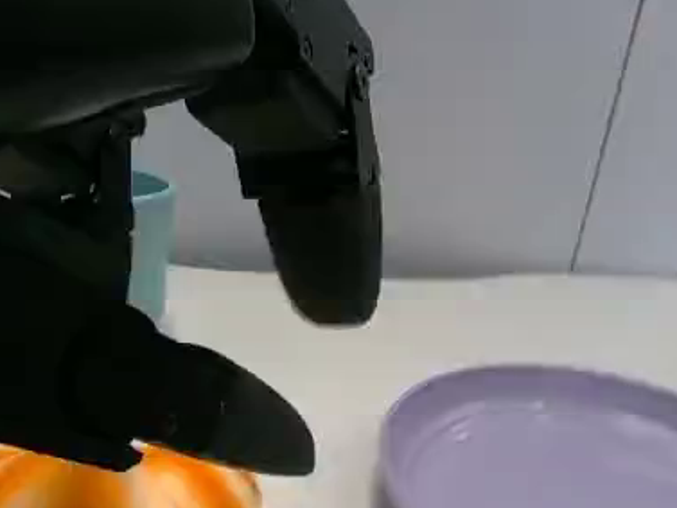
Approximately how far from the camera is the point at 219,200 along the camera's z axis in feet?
1.74

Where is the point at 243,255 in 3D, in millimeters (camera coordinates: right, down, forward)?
(-74, 1, 547)

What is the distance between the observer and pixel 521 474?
0.31m

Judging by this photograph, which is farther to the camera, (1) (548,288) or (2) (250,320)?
(1) (548,288)

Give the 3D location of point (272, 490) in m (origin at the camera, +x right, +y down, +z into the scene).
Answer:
(-0.027, 0.095, 0.281)

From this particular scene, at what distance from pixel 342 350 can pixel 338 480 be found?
12.0 cm

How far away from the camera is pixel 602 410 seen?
37.0 centimetres

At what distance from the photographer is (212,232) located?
539 millimetres

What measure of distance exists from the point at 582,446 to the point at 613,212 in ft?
1.03

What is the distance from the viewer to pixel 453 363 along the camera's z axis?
0.41 m

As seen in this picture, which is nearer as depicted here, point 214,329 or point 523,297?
point 214,329

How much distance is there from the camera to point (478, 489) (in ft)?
0.98

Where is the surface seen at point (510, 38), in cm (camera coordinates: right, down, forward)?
(12.6, -16.0, 53.4)

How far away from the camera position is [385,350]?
1.362ft

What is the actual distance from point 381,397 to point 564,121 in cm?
30.8

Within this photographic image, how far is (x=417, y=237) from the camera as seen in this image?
1.912 feet

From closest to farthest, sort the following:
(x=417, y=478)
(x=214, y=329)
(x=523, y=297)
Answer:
(x=417, y=478)
(x=214, y=329)
(x=523, y=297)

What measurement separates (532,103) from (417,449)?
1.097ft

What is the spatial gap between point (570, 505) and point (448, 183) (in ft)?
1.03

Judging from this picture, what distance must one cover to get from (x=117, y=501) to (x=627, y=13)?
0.50 meters

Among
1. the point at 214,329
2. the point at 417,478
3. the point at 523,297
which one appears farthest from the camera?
the point at 523,297

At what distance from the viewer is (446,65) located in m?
0.53
